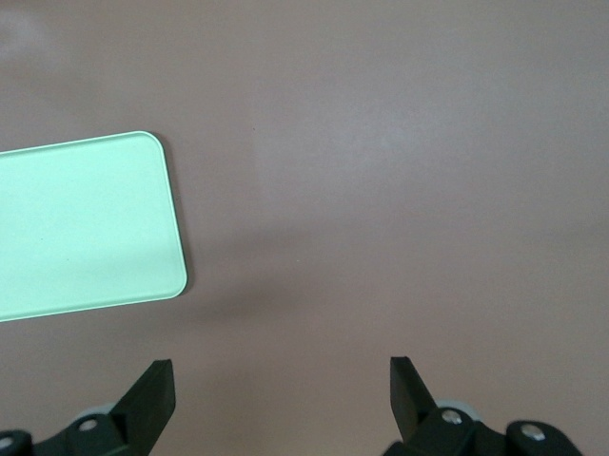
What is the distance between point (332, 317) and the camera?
0.599m

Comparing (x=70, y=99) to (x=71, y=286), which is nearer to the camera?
(x=70, y=99)

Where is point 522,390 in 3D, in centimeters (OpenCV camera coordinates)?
(36.0, 27.0, 60.8)

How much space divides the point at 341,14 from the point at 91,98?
15.64 inches

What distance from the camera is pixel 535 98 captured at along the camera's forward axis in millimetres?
546

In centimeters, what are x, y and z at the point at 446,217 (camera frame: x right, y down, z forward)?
(21.8, -1.9, 57.3)

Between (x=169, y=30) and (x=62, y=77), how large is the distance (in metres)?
0.181

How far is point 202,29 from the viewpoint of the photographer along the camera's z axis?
0.543 m

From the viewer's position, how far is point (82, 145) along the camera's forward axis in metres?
0.566

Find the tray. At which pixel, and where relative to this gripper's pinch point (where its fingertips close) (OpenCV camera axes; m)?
(86, 228), offset (-0.341, -0.061, 0.420)

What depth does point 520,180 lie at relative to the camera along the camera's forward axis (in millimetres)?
563

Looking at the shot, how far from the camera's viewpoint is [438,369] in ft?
1.990

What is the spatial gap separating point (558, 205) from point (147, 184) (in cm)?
64.0

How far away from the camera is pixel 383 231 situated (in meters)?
0.578

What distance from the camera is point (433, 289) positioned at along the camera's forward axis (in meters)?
0.589

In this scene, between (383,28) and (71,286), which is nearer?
(383,28)

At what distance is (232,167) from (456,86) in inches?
14.11
